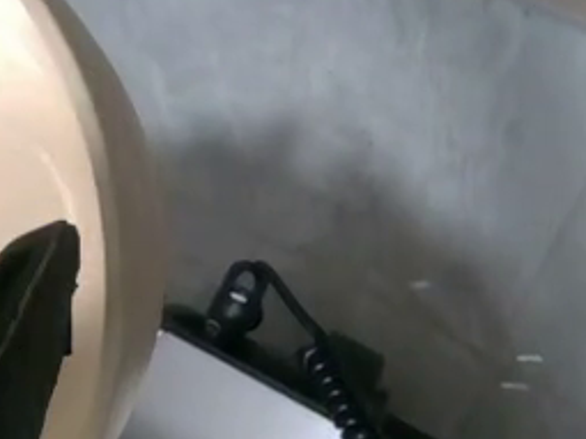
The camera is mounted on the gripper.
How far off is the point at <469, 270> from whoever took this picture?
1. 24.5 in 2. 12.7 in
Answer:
1
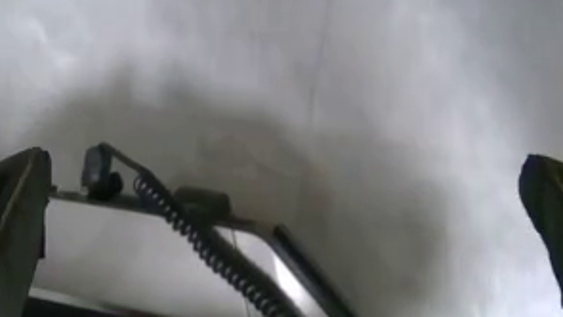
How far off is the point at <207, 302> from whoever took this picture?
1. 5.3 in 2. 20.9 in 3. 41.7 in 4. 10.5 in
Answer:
2
